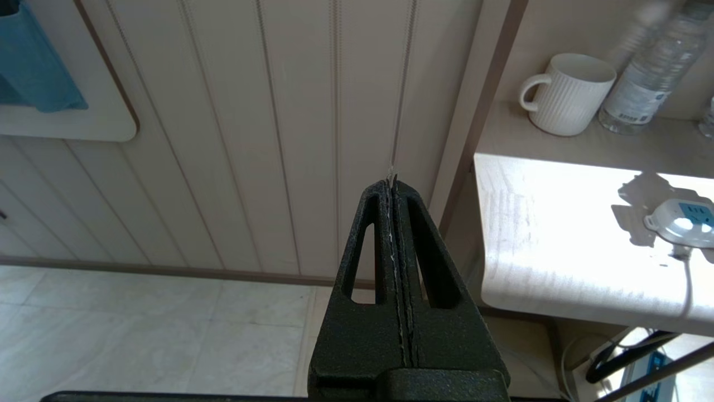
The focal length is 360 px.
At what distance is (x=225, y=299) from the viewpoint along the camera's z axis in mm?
1173

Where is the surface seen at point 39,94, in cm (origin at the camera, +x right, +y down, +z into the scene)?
(-61.2, -21.8, 69.1)

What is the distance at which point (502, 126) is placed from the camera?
1.925 ft

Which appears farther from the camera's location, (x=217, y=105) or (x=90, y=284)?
(x=90, y=284)

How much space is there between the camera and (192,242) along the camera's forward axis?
108.4 cm

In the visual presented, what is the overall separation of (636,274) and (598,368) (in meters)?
0.802

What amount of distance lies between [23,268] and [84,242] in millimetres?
336

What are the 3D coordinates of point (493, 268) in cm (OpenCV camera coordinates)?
(16.0, 7.2, 42.3)

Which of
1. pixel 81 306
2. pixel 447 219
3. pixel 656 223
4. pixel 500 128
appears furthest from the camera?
pixel 81 306

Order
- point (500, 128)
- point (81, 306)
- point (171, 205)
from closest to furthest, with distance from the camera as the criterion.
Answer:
1. point (500, 128)
2. point (171, 205)
3. point (81, 306)

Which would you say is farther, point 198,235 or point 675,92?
point 198,235

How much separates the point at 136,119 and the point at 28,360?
0.865 m

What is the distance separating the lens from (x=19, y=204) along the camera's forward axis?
1038 millimetres

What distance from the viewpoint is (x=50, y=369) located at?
3.400ft

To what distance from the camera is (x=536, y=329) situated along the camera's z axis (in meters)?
1.153

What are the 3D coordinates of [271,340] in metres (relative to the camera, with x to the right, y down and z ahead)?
(-0.257, 0.400, 1.085)

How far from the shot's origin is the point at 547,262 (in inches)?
16.66

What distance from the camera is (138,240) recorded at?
3.648 ft

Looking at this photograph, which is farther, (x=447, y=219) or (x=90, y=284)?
(x=90, y=284)

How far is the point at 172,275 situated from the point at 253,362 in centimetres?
43.7

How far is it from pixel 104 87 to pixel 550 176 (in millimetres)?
809

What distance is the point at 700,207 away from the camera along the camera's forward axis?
452 mm

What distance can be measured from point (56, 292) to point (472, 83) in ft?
4.722
